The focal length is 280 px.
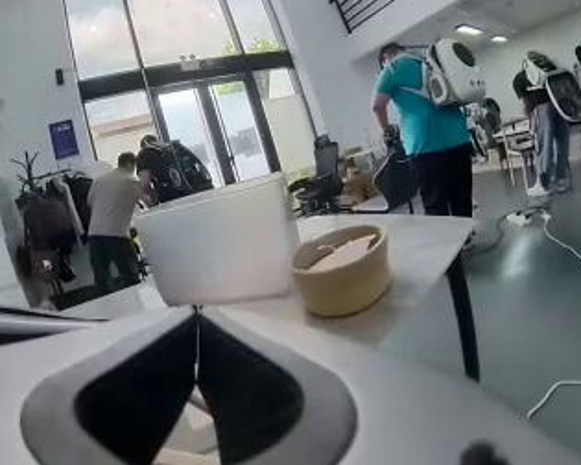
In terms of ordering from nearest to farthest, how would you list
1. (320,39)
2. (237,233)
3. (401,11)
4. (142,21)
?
(237,233), (142,21), (401,11), (320,39)

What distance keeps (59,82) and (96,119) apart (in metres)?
0.70

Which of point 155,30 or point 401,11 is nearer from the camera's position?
point 155,30

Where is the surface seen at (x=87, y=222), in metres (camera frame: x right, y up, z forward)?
(-2.200, 0.022, 2.543)

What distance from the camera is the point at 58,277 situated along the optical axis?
2.03 metres

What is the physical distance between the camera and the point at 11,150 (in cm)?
206.5

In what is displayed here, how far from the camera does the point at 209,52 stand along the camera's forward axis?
11.848 ft

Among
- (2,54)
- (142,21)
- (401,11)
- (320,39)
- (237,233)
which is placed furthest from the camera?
(320,39)

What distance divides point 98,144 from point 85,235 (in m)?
1.29

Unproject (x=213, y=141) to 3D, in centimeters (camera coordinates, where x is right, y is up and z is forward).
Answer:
(-109.2, 132.2, 379.3)

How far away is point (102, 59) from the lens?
270.8 cm

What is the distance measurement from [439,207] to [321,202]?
213.1 centimetres

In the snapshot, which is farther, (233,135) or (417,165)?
(233,135)

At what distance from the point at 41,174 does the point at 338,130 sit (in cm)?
452.1

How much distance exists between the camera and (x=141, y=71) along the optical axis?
3.02 metres

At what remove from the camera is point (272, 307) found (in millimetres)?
592

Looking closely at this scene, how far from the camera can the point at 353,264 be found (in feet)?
1.56

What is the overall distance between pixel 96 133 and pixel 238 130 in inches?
83.32

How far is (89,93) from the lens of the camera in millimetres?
2656

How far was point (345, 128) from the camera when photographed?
4733mm

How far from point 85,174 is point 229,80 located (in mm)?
2631

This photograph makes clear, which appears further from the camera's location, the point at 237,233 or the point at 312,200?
the point at 312,200

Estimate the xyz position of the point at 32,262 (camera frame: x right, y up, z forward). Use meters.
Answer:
(-2.366, -0.432, 1.934)
